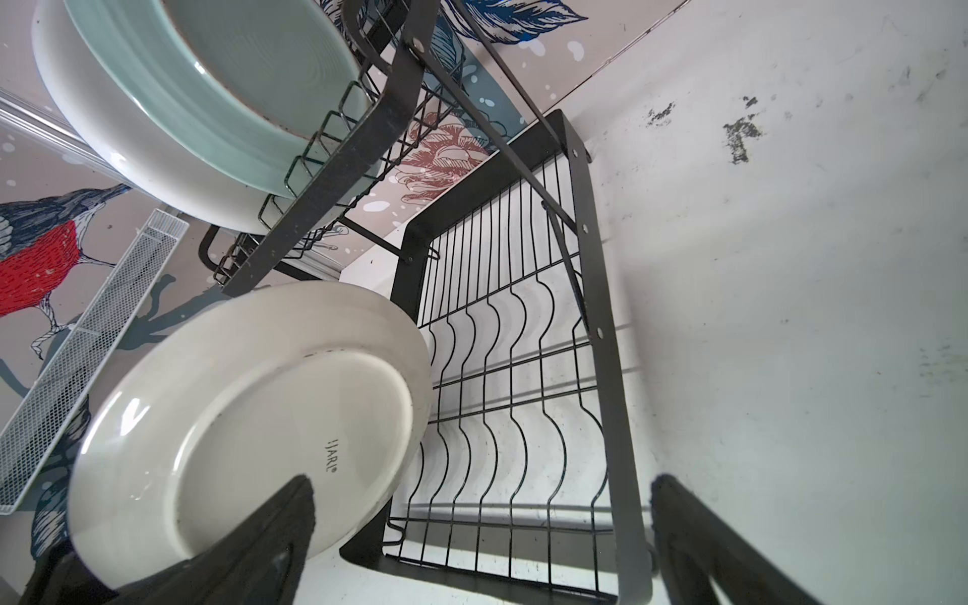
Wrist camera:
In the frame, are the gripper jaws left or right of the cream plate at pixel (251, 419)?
Right.
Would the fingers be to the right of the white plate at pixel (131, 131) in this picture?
Yes.
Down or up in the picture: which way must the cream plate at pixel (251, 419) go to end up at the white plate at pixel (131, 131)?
Up.
